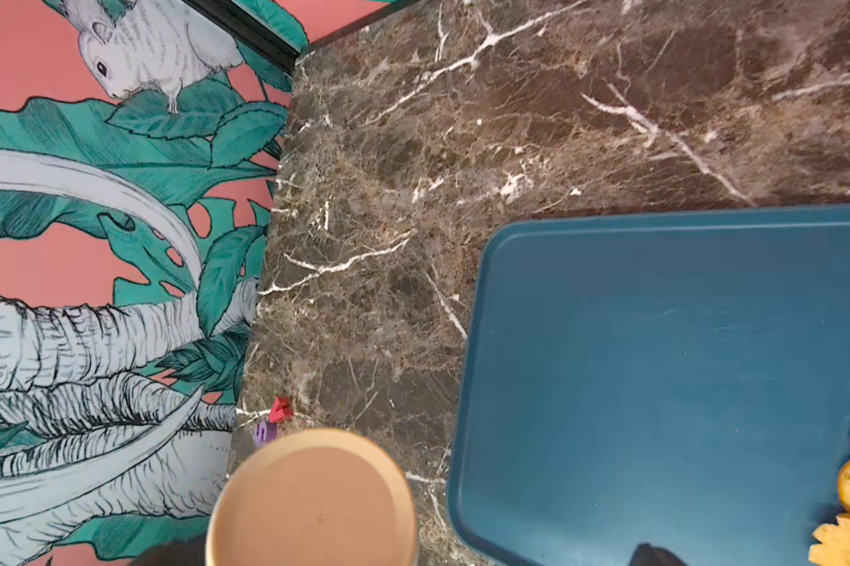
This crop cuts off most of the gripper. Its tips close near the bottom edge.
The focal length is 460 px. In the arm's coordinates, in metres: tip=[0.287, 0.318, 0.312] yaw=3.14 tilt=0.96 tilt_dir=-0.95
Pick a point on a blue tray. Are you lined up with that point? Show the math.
Blue tray: pixel (669, 387)
Going straight down, the gripper lands at: (686, 477)
Gap right in the picture ~ -0.003 m
Gap up in the picture ~ 0.057 m
Picture right, in the arm's axes = (cos(yaw), sin(yaw)) = (cos(3.14), sin(3.14)) = (-1.000, 0.002)
Picture up, in the arm's axes = (-sin(yaw), cos(yaw)) = (-0.002, -1.000)
Move = gap right * picture right + gap up * picture up = -0.003 * (-1.000, 0.002) + 0.057 * (-0.002, -1.000) = (0.003, -0.057) m
Target = tip + move = (0.287, 0.318) + (0.003, -0.057) = (0.290, 0.261) m
Length of the move = sqrt(0.003**2 + (-0.057)**2) = 0.057 m
Lined up (within 0.02 m)? 0.057 >= 0.02, so no
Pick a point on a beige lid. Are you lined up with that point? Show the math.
Beige lid: pixel (313, 521)
Going straight down, the gripper lands at: (686, 477)
Gap right in the picture ~ -0.082 m
Gap up in the picture ~ -0.005 m
Picture right, in the arm's axes = (cos(yaw), sin(yaw)) = (cos(3.14), sin(3.14)) = (-1.000, 0.002)
Picture up, in the arm's axes = (-sin(yaw), cos(yaw)) = (-0.002, -1.000)
Move = gap right * picture right + gap up * picture up = -0.082 * (-1.000, 0.002) + (-0.005) * (-0.002, -1.000) = (0.082, 0.005) m
Target = tip + move = (0.287, 0.318) + (0.082, 0.005) = (0.369, 0.323) m
Length of the move = sqrt(0.082**2 + 0.005**2) = 0.082 m
Lined up (within 0.02 m)? 0.082 >= 0.02, so no
